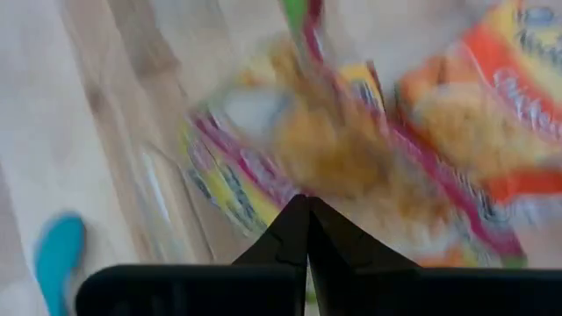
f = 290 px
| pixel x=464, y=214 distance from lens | 19 centimetres |
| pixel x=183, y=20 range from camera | 24 centimetres |
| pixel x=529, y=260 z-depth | 19 centimetres |
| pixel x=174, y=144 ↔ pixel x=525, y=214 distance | 26 centimetres |
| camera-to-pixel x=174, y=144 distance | 23 centimetres |
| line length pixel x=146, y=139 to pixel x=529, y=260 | 29 centimetres |
